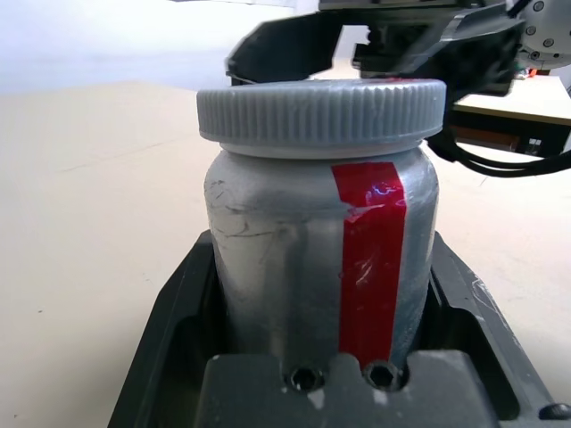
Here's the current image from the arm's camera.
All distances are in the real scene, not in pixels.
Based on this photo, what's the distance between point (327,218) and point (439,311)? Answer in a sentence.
The actual distance between point (327,218) and point (439,311) is close to 1.5 in.
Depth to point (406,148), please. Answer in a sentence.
Along the camera's viewing axis, point (406,148) is 2.8 in out.
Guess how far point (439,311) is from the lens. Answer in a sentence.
From the viewpoint of this photo, point (439,311) is 3.2 in away.
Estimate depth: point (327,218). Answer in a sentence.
Point (327,218) lies at roughly 2.6 in from the camera.
